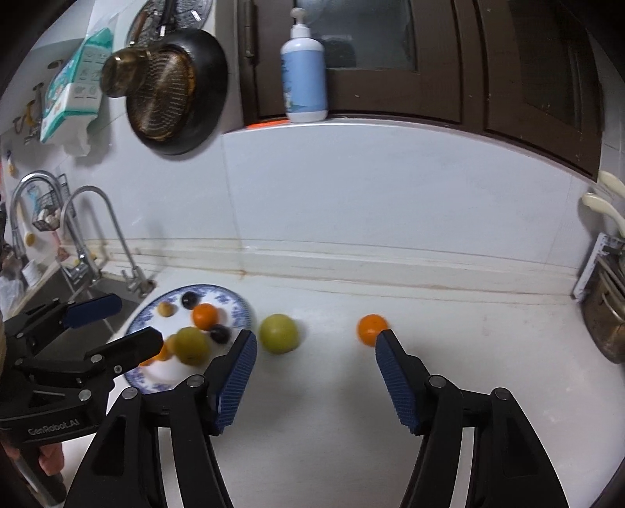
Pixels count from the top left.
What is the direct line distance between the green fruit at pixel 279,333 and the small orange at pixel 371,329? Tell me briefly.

That's roughly 4.3 inches.

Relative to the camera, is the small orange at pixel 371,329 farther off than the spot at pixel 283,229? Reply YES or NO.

NO

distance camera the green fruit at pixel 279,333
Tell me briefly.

The green fruit at pixel 279,333 sits about 10.6 inches away.

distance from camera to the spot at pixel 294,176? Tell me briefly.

12.9 inches from the camera.

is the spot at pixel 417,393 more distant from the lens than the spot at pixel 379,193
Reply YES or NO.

NO

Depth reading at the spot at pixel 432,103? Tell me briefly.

10.8 inches from the camera.

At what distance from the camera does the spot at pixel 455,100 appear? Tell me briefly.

Around 10.2 inches.

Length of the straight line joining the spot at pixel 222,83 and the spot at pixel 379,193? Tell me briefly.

Straight line: 10.9 inches.

